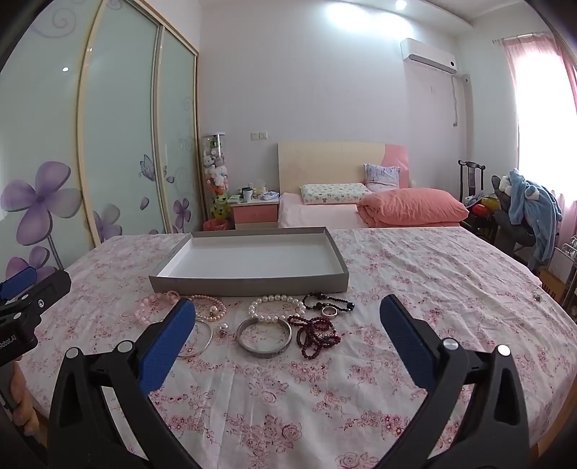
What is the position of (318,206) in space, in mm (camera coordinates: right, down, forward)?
(263, -237, 1891)

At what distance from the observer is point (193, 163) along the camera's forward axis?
2.12m

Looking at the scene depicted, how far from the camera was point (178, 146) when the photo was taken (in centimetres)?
175.1

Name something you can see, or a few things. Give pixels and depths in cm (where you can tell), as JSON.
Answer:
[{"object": "wide silver bangle", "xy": [264, 338]}, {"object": "floral cloth", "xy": [325, 415], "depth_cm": 14.8}, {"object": "empty grey tray", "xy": [249, 283], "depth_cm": 31.5}]

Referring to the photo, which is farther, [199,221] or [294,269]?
[199,221]

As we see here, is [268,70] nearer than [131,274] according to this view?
No

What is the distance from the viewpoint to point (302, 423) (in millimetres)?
143

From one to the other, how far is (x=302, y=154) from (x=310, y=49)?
4.257 ft

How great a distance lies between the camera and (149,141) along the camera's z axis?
1312mm

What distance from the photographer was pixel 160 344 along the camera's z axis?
6.8cm

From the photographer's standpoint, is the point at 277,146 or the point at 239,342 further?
the point at 277,146

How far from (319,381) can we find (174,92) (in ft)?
7.28

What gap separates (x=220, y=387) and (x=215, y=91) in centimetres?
261.2

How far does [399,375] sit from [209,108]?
261.7cm

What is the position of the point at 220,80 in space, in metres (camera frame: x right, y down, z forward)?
(-0.750, -1.702, 1.950)

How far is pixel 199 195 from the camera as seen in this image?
7.497ft

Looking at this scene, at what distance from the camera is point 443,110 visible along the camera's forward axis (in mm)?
2039

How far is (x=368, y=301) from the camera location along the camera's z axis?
0.986ft
